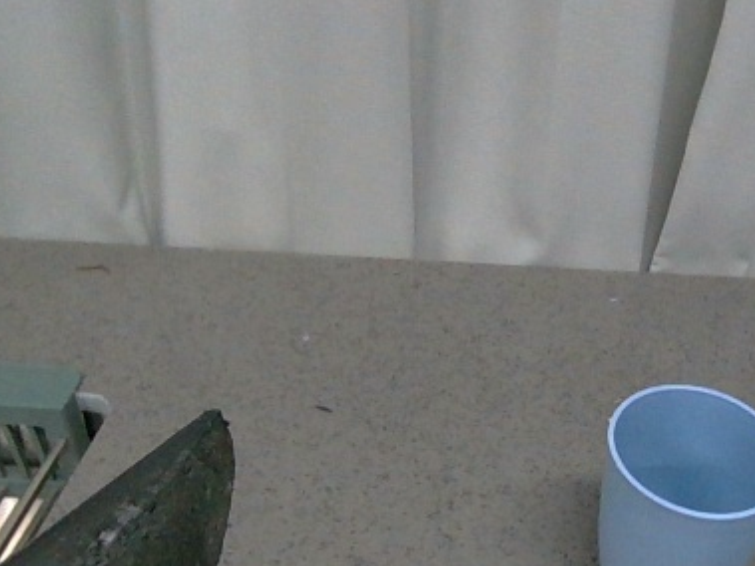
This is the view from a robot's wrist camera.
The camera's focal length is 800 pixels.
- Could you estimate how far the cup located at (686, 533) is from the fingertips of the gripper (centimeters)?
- Around 24.3 centimeters.
